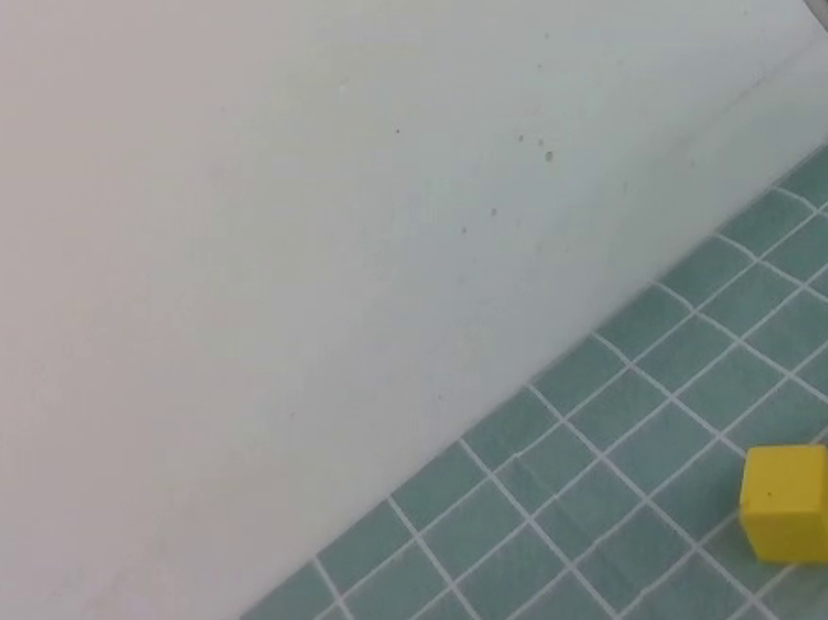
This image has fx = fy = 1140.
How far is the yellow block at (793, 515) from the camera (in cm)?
48.0
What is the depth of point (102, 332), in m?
0.52
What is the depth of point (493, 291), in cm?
63.5
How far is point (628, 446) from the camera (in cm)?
59.4
